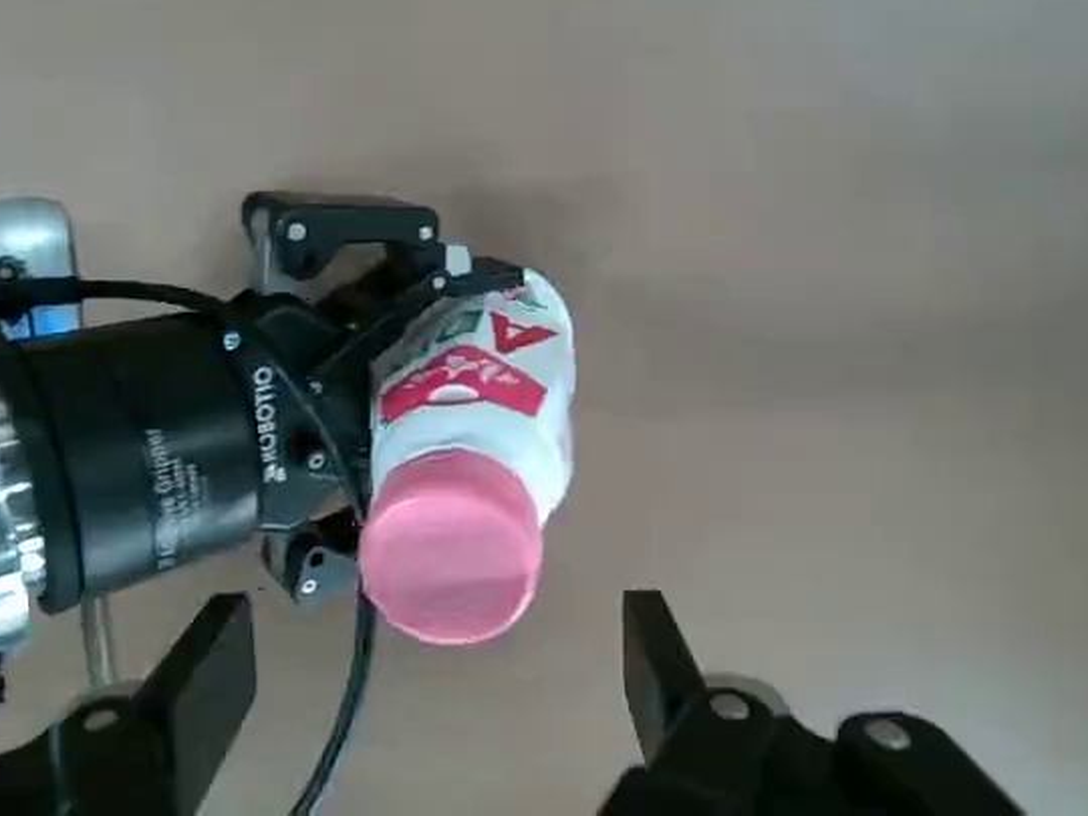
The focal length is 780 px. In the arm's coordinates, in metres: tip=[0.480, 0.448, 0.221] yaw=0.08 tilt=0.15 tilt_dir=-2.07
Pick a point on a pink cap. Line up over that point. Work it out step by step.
Pink cap: at (452, 553)
Where the gripper would land: (451, 573)
Offset right in the image ~ 0.000 m
Offset up in the image ~ 0.004 m
Image right, in the arm's axes = (cos(yaw), sin(yaw)) = (cos(0.08), sin(0.08)) = (0.997, 0.080)
Image up, in the arm's axes = (-sin(yaw), cos(yaw)) = (-0.080, 0.997)
Move = offset right * image right + offset up * image up = 0.000 * (0.997, 0.080) + 0.004 * (-0.080, 0.997) = (0.000, 0.004) m
Target = tip + move = (0.480, 0.448) + (0.000, 0.004) = (0.480, 0.452) m
Distance to move = sqrt(0.000**2 + 0.004**2) = 0.004 m
Lined up already (within 0.02 m)? 0.004 < 0.02, so yes
